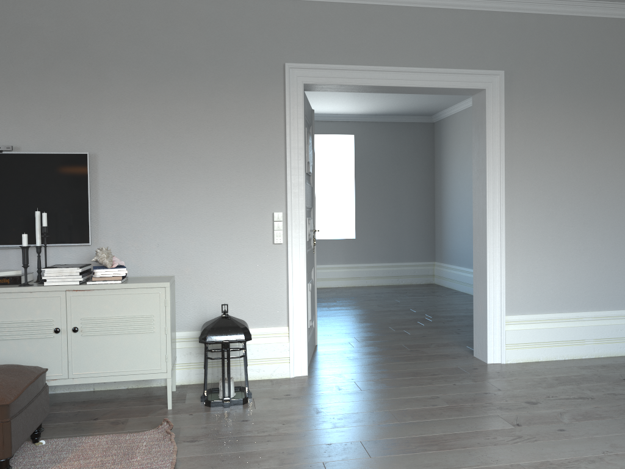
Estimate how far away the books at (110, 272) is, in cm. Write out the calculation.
Edge pixels: (94, 273), (127, 272)
Actual size ≈ 20.4 cm
Size in pixels = sqrt((127 - 94)^2 + (273 - 272)^2) = 33 px
Focal length ≈ 540 px
Distance from the camera = focal length * actual size / size in pixels = 540 * 20.4 / 33 = 333.8 cm
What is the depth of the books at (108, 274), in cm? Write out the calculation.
Edge pixels: (93, 274), (127, 272)
Actual size ≈ 20.4 cm
Size in pixels = sqrt((127 - 93)^2 + (274 - 272)^2) = 34 px
Distance from the camera = focal length * actual size / size in pixels = 540 * 20.4 / 34 = 324.0 cm
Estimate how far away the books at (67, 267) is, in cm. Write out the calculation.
Edge pixels: (42, 268), (91, 267)
Actual size ≈ 29.3 cm
Size in pixels = sqrt((91 - 42)^2 + (268 - 267)^2) = 49 px
Distance from the camera = focal length * actual size / size in pixels = 540 * 29.3 / 49 = 322.9 cm
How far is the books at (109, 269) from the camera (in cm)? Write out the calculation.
Edge pixels: (93, 269), (126, 268)
Actual size ≈ 20.1 cm
Size in pixels = sqrt((126 - 93)^2 + (269 - 268)^2) = 33 px
Distance from the camera = focal length * actual size / size in pixels = 540 * 20.1 / 33 = 328.9 cm
